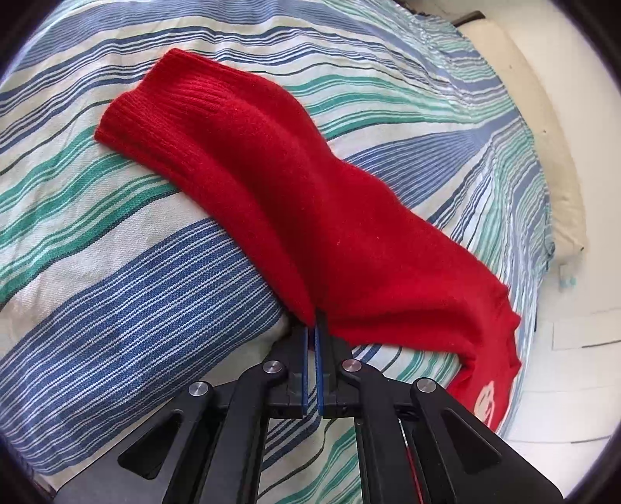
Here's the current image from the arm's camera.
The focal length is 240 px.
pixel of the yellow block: can't see any yellow block
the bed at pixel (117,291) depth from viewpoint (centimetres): 6.3
